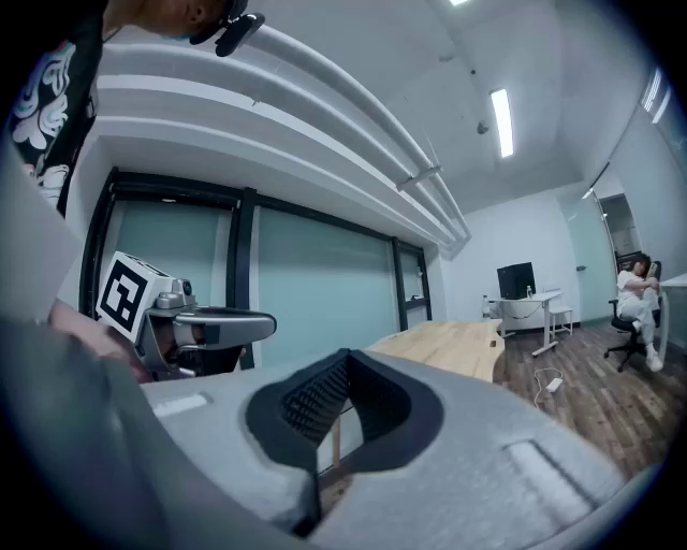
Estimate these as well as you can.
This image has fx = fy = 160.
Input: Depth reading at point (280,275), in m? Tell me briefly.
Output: 1.10 m, roughly.
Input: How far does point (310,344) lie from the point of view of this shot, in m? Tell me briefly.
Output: Around 1.15 m.
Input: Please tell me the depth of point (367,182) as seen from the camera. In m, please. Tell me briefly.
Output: The depth is 1.30 m.
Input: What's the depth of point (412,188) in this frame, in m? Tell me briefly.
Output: I'd say 1.43 m.
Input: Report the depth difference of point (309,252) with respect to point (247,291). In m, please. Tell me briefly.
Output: By about 0.46 m.
